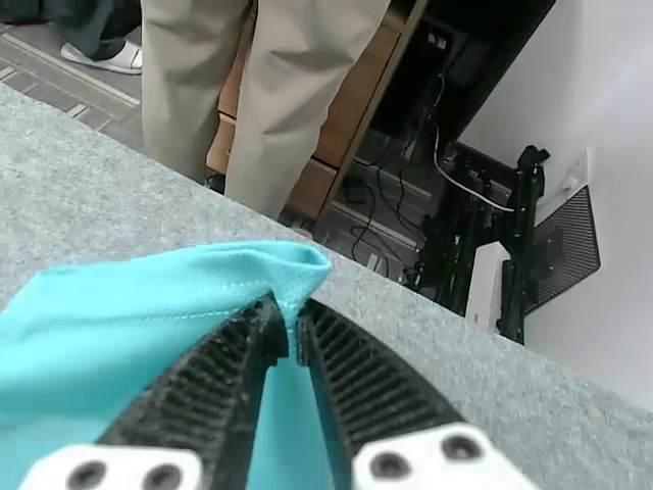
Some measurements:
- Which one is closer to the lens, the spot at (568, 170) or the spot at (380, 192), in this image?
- The spot at (568, 170).
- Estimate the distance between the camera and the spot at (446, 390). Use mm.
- 331 millimeters.
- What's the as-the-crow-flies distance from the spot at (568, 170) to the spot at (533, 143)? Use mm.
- 177 millimeters.
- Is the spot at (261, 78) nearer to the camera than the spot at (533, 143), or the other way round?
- The spot at (261, 78).
